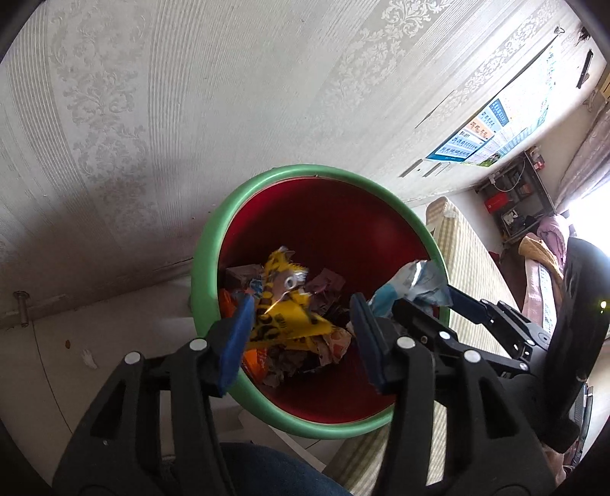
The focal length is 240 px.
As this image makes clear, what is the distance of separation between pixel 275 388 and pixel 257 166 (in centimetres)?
29.2

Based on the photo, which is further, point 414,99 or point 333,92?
point 414,99

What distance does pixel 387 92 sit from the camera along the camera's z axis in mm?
258

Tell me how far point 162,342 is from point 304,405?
1.486ft

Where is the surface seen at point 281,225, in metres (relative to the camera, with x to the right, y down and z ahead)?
(-0.027, -0.016, 0.291)

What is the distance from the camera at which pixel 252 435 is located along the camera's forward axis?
41.9 centimetres

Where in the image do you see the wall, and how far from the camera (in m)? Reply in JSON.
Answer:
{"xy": [191, 95], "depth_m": 0.161}

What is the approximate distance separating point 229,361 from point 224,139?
0.230 m

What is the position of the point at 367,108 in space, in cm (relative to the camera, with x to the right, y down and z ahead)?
(8.8, -18.0, 28.1)

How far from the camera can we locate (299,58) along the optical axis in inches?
6.73

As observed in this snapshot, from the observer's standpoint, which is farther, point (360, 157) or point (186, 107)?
point (360, 157)

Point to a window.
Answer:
[595, 202]

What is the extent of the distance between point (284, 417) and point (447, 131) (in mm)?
613

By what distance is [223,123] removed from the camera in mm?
211

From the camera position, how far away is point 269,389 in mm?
239

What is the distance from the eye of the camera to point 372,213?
263 mm

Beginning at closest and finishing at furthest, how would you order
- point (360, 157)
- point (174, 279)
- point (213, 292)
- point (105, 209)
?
point (213, 292)
point (105, 209)
point (360, 157)
point (174, 279)

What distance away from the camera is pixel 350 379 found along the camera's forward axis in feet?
0.786

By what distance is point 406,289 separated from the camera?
15.8cm
